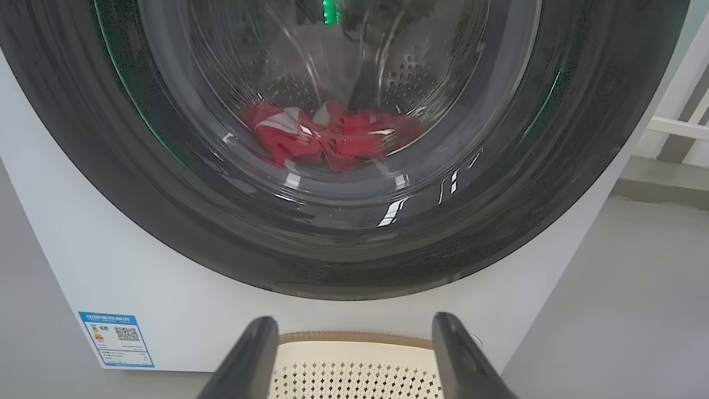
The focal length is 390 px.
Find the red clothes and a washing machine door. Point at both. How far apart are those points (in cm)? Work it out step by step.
Red clothes: pixel (327, 134), depth ≈ 43.1 cm
Washing machine door: pixel (97, 178), depth ≈ 32.9 cm
Gap across the image ≈ 20.1 cm
Depth gap = 43.1 − 32.9 = 10.2 cm
Distance = √(gap across the image² + depth gap²) = √(20.1² + 10.2²) = 22.5 cm
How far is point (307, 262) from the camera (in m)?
0.389
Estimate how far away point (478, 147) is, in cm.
36.1
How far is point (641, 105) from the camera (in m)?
0.295
